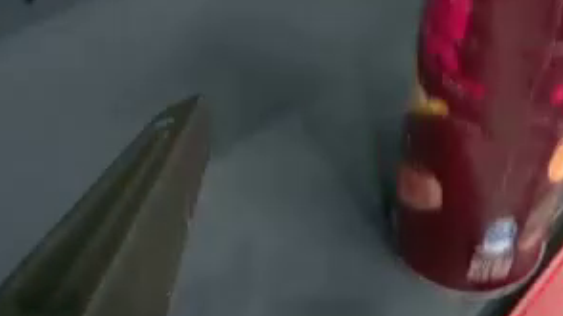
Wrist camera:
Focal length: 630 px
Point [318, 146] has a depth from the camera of 28.6 cm.
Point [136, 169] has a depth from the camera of 10.5 cm.
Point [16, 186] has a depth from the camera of 28.8 cm.
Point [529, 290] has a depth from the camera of 23.2 cm.
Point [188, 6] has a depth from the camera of 36.7 cm.
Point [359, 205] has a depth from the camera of 26.3 cm.
